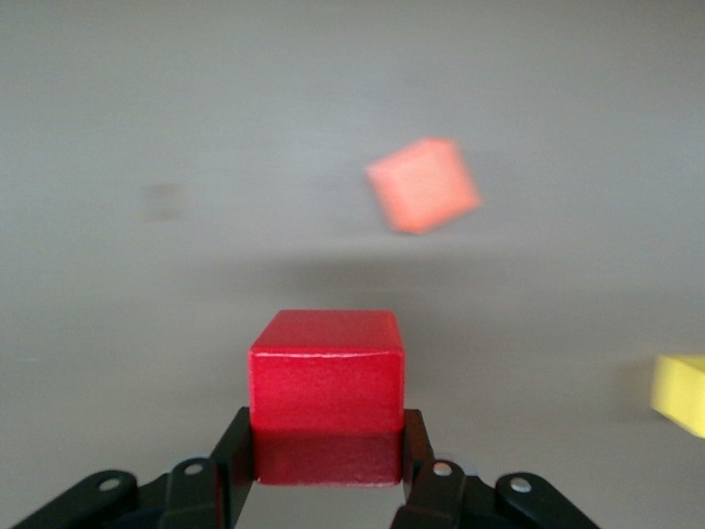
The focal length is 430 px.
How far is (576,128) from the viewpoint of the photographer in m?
0.330

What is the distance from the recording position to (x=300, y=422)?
0.140 m

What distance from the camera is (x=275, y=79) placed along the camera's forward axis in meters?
0.323

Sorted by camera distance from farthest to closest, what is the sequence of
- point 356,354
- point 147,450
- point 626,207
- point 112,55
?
1. point 147,450
2. point 626,207
3. point 112,55
4. point 356,354

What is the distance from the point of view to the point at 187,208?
33.6cm

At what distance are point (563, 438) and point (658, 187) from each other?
0.729ft

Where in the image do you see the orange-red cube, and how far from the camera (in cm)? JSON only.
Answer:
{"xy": [424, 184], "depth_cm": 28.9}

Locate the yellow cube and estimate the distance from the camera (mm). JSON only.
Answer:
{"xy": [679, 393], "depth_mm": 343}

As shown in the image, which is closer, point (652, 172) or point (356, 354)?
point (356, 354)

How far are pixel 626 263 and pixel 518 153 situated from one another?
0.128 metres

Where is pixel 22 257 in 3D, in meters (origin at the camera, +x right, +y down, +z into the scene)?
(-0.268, -0.010, 0.340)

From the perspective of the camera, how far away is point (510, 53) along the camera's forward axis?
32.2 centimetres

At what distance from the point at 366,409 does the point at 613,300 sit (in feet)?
0.981

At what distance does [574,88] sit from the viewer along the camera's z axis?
326 mm

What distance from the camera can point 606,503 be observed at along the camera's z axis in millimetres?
377

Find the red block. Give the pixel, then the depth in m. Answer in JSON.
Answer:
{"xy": [326, 397], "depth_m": 0.138}

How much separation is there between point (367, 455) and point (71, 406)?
0.333m

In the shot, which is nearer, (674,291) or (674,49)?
(674,49)

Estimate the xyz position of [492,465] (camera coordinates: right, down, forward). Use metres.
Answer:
(0.120, 0.172, 0.371)

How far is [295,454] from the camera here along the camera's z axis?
141mm
